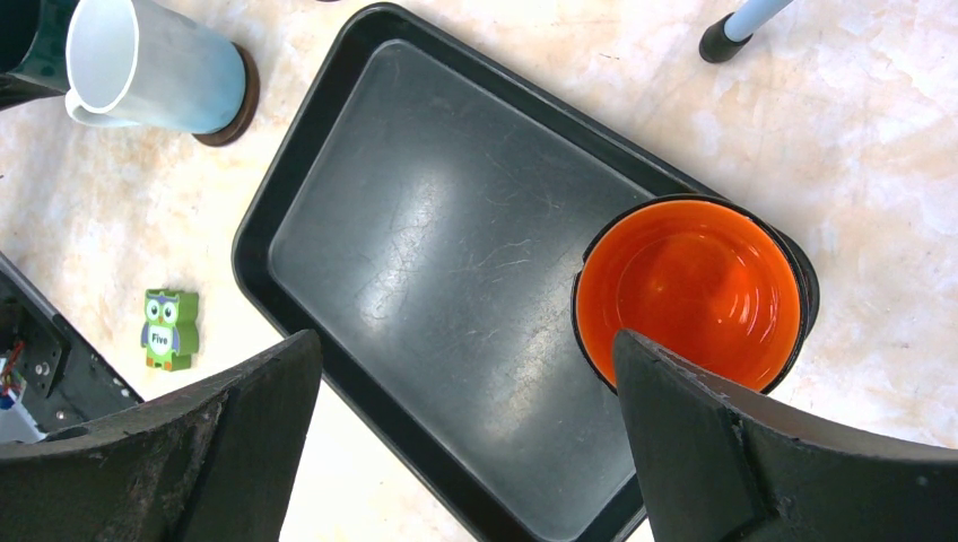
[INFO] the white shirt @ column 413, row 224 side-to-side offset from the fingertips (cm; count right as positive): no white shirt in this image
